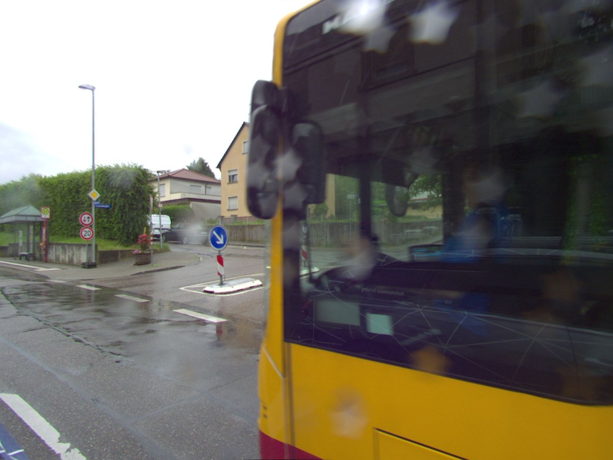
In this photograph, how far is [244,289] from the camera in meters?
9.73

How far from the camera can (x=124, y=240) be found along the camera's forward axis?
1903 cm

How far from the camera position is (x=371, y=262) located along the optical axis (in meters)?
14.5

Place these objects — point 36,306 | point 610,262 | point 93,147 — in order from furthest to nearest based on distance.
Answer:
1. point 93,147
2. point 36,306
3. point 610,262

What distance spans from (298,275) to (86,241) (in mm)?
14631

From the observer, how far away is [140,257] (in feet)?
53.5

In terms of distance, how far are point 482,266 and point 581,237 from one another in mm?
11862

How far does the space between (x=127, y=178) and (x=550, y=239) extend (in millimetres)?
20222

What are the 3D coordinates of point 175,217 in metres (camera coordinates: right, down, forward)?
(-14.30, -1.33, 41.05)

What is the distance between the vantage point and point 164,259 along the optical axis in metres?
18.0

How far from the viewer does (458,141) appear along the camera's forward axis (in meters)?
5.83

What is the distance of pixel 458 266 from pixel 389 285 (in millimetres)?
3901

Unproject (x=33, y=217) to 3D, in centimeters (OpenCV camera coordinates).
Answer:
(-1538, -71, 2076)

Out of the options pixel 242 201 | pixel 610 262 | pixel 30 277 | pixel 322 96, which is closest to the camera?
pixel 610 262

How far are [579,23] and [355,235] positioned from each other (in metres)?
21.1

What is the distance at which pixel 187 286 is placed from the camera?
10426mm

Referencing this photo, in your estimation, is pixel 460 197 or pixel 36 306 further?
pixel 460 197

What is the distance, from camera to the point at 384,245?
22.4 m

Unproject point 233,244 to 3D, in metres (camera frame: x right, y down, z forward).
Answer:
(-1.90, 0.37, 9.82)

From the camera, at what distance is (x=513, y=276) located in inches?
326

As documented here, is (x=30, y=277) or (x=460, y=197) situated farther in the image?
(x=460, y=197)

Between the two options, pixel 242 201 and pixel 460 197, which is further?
pixel 460 197

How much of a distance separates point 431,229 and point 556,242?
26328 millimetres
